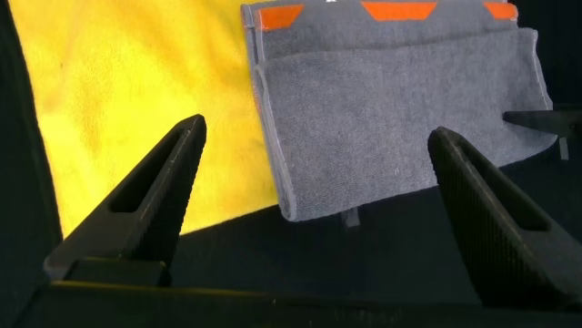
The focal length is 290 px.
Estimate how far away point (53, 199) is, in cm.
23.3
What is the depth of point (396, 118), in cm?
29.1
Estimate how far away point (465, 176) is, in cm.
9.7
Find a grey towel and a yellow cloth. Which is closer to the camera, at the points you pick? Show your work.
Grey towel: at (356, 103), depth ≈ 27.8 cm
Yellow cloth: at (138, 64), depth ≈ 23.9 cm
Comparison: 23.9 < 27.8
Answer: yellow cloth
